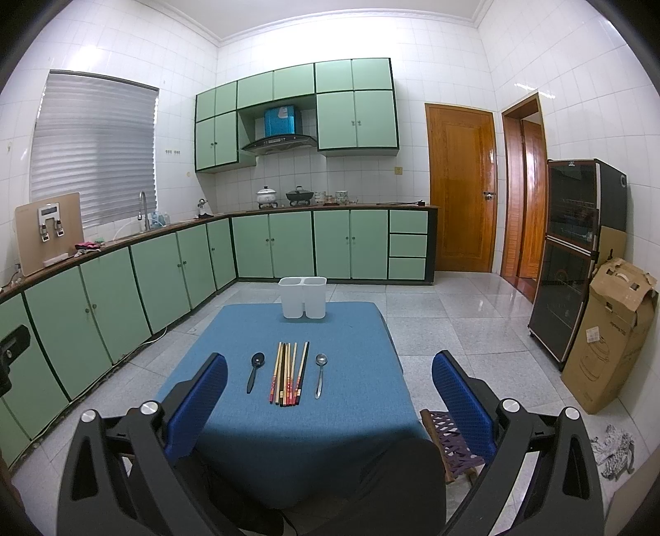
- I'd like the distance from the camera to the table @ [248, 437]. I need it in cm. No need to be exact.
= 41
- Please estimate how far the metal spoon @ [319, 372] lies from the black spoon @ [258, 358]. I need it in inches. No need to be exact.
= 6
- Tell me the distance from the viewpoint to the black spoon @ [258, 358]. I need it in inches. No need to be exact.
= 24
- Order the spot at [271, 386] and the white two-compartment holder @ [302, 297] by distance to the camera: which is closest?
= spot at [271, 386]
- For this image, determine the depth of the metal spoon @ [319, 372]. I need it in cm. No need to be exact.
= 58
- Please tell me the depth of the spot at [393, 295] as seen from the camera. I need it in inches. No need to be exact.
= 91
